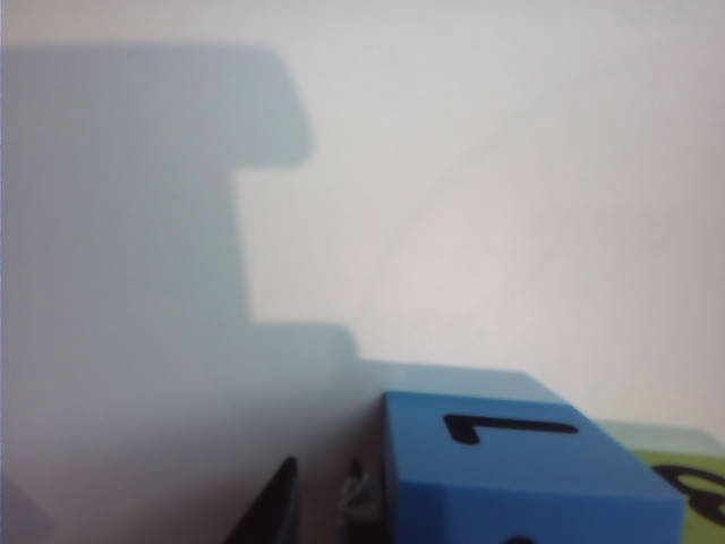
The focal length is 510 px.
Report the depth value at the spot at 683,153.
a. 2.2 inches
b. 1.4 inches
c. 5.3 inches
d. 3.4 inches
c
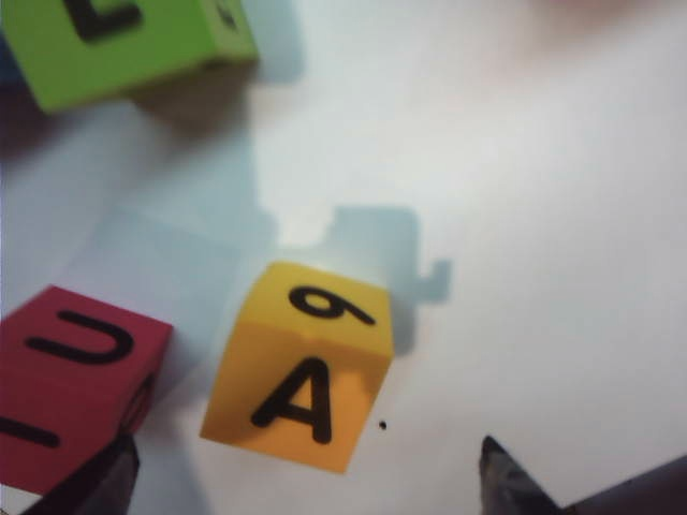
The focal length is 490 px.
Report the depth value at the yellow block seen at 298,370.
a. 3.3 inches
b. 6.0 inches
b
